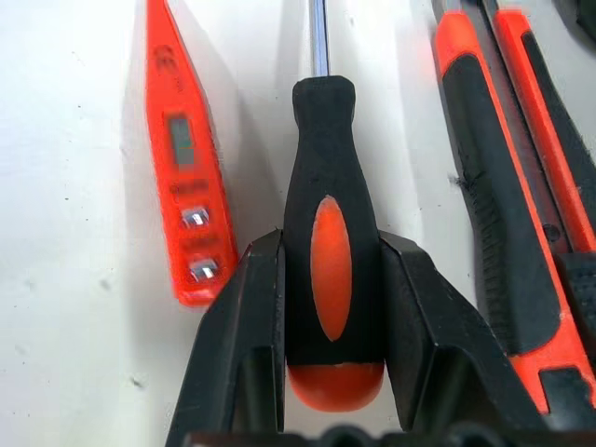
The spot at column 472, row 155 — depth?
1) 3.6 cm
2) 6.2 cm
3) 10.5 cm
3) 10.5 cm
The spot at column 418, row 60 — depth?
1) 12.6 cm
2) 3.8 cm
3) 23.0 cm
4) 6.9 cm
1) 12.6 cm
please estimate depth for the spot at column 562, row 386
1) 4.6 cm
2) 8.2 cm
2) 8.2 cm
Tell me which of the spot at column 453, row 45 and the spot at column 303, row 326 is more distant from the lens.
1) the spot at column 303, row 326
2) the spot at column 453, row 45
2) the spot at column 453, row 45
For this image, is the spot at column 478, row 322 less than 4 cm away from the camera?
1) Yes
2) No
2) No
